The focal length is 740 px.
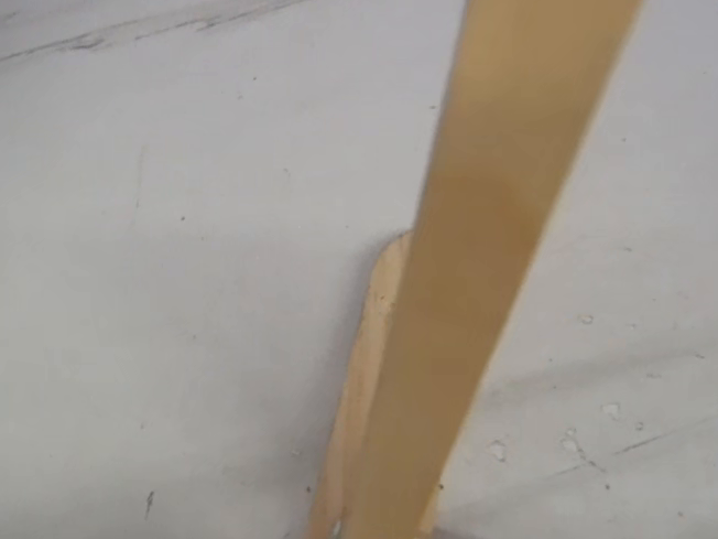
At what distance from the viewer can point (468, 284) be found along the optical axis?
0.285 ft

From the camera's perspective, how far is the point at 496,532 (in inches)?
7.89

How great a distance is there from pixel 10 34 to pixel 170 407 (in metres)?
0.246

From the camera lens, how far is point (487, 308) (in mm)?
89

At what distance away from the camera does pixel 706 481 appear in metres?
0.214

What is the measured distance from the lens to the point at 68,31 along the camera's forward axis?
36.2 cm

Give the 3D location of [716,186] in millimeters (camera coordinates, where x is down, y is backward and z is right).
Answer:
(-25, -284, 112)

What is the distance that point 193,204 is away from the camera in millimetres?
279

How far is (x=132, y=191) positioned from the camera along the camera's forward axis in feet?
0.932

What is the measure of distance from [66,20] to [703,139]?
0.290 m

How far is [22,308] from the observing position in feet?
0.799

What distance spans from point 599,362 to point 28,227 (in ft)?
0.663

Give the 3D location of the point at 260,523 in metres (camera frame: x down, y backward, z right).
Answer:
(0.064, -0.197, -0.028)

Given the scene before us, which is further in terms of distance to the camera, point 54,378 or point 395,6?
point 395,6

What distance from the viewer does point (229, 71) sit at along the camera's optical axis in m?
0.336

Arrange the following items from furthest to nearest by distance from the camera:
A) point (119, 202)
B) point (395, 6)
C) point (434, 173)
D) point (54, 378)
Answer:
point (395, 6)
point (119, 202)
point (54, 378)
point (434, 173)

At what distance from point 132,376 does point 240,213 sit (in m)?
0.076

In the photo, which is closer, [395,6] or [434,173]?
[434,173]

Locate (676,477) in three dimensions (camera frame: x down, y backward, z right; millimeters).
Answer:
(50, -214, 76)

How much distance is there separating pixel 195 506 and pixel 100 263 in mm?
100

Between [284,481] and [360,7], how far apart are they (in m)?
0.236

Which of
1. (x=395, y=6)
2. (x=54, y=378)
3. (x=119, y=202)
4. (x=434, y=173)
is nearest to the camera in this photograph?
(x=434, y=173)
